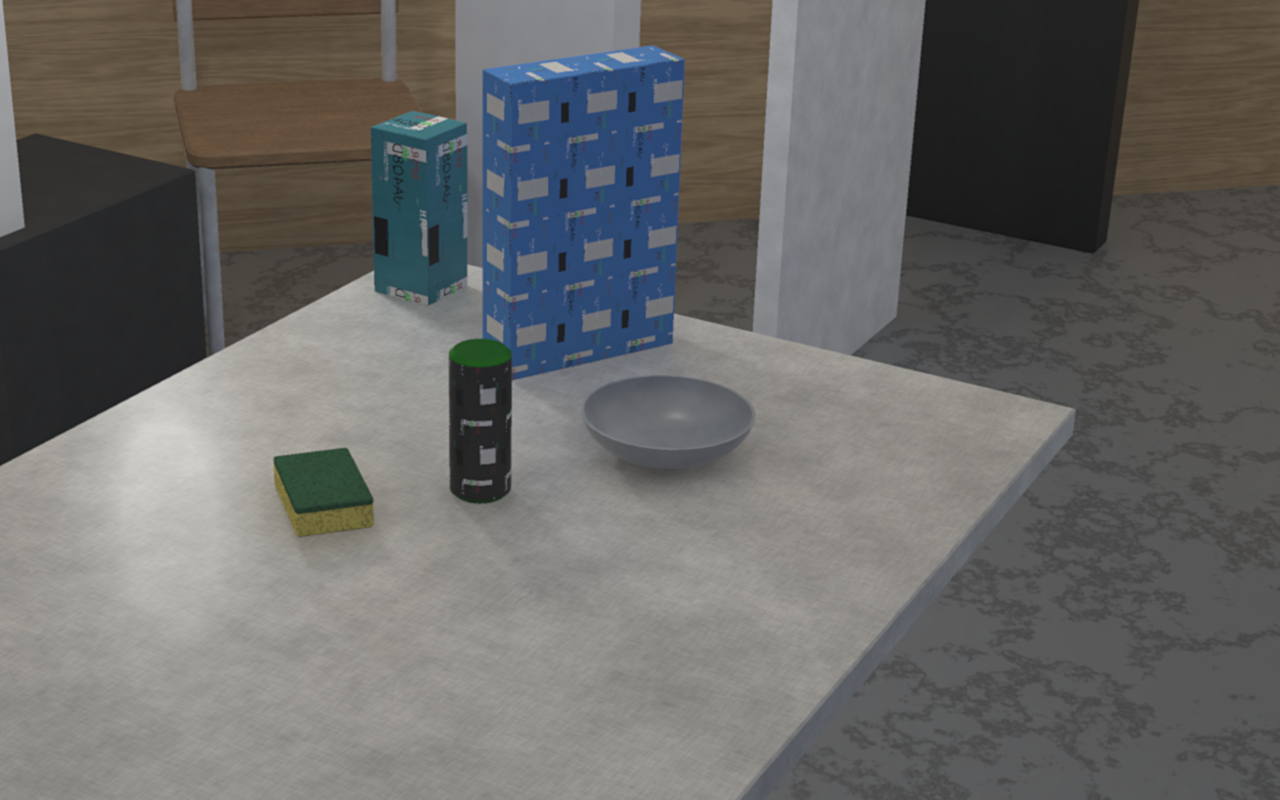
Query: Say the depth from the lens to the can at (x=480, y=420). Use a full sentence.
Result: From where the picture was taken, the can at (x=480, y=420) is about 5.6 feet away.
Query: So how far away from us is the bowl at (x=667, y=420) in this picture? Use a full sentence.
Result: The estimated depth of the bowl at (x=667, y=420) from the camera is 6.2 feet.
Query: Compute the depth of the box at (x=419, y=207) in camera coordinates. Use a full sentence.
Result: Relative to the camera, the box at (x=419, y=207) sits at a depth of 6.9 feet.
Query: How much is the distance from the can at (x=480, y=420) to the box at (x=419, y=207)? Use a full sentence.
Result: The can at (x=480, y=420) and the box at (x=419, y=207) are 1.5 feet apart.
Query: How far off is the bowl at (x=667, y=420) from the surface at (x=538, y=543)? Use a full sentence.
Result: The distance of the surface at (x=538, y=543) from the bowl at (x=667, y=420) is about 0.8 feet.
